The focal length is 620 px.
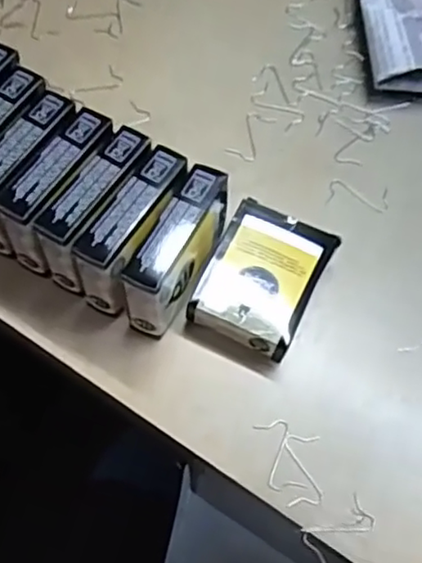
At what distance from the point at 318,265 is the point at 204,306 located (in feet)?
0.211

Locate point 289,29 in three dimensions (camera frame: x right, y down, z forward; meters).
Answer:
(0.050, -0.161, 0.436)

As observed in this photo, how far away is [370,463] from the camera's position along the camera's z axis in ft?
1.011

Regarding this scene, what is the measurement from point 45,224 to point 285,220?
0.129 m

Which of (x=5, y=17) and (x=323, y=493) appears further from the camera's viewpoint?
(x=5, y=17)

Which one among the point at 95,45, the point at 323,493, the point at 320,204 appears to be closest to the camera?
the point at 323,493

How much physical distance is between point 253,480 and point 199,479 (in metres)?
0.034

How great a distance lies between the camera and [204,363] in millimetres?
326

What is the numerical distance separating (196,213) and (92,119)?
7.6cm

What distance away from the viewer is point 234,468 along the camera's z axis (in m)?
0.300

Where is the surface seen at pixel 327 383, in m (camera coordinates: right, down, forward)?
(0.061, 0.054, 0.326)

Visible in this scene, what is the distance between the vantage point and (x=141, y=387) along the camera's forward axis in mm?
316

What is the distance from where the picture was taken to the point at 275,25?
0.437m

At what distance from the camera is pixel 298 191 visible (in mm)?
380

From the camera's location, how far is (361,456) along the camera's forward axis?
1.015 feet

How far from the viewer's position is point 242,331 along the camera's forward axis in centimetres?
31.5

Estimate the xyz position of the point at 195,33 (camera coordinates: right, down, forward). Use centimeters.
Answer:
(-1.2, -15.9, 43.1)

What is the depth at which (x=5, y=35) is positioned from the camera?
0.413 metres

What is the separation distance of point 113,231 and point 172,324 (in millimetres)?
66

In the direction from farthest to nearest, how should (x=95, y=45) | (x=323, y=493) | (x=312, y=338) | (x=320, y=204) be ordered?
(x=95, y=45) > (x=320, y=204) > (x=312, y=338) > (x=323, y=493)

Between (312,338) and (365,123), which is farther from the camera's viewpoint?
(365,123)

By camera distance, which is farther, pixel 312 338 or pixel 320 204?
pixel 320 204

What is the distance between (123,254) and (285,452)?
126mm
